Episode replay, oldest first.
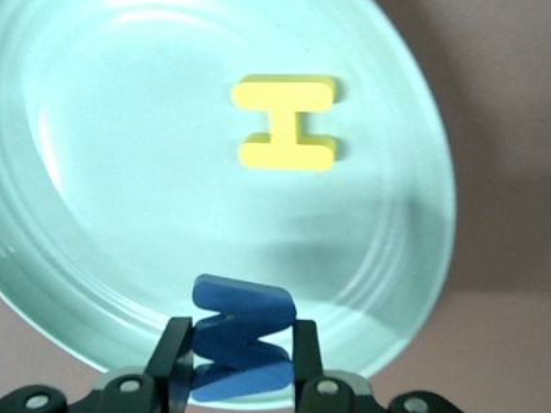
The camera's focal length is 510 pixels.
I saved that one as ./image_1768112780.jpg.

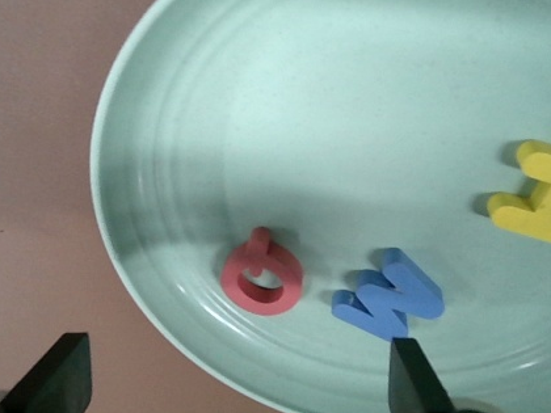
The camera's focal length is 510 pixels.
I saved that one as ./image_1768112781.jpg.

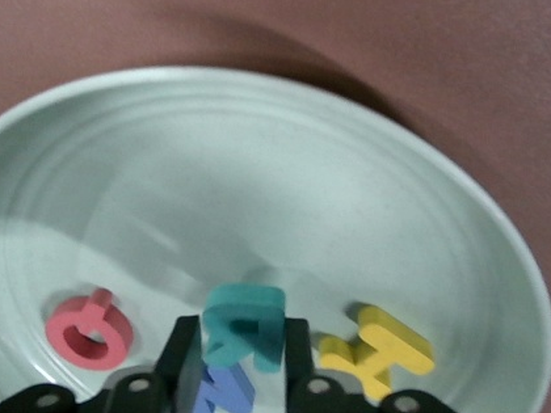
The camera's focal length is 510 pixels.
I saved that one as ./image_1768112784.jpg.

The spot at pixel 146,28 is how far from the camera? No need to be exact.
Close to 0.14m.

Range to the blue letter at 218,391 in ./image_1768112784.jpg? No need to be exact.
Around 0.20m.

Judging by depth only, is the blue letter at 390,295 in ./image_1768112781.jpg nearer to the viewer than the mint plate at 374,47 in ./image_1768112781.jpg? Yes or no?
No.

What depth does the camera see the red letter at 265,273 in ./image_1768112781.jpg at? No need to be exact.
About 0.21m.

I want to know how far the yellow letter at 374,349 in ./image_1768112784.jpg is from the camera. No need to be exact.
About 0.18m.

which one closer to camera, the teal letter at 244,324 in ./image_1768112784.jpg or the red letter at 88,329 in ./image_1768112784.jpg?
Looks like the teal letter.

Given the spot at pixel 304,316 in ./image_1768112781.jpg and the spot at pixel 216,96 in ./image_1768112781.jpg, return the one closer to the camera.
The spot at pixel 216,96 in ./image_1768112781.jpg is in front.

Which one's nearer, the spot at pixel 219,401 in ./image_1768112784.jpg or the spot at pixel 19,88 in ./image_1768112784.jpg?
The spot at pixel 19,88 in ./image_1768112784.jpg sits closer.

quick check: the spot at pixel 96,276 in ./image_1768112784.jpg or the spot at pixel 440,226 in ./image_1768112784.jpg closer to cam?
It looks like the spot at pixel 440,226 in ./image_1768112784.jpg is nearer.

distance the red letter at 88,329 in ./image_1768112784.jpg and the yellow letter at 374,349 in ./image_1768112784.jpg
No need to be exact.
Somewhere around 0.11m.

